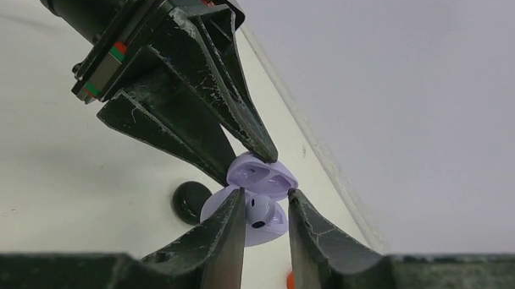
<question>Along the gripper's pointing direction, would the black round disc at <189, 199> lie beyond a 1.7 inches advance? Answer yes or no.</question>
<answer>Yes.</answer>
<question>What's the camera depth reading for the lavender charging case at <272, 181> in inches?</question>
<answer>6.8 inches.</answer>
<question>By how much, and which way, is the black round disc at <189, 199> off to the side of the gripper in inches?</question>
<answer>Approximately 3.2 inches to the left.</answer>
